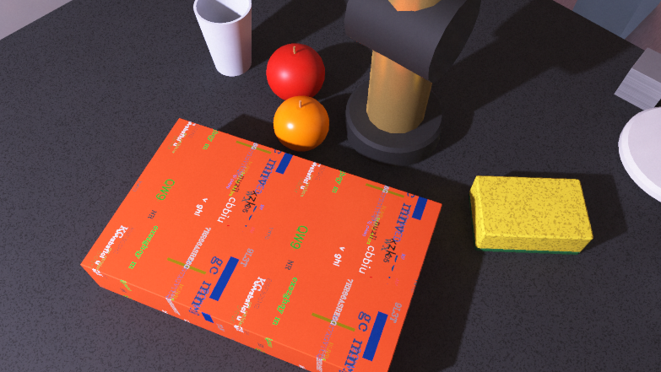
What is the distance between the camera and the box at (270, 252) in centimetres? approximately 53.2 cm
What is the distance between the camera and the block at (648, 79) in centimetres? approximately 67.2 cm
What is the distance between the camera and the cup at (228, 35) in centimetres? approximately 65.7 cm
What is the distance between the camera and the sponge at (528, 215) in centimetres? approximately 57.8 cm
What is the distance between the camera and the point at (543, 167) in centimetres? approximately 65.7 cm
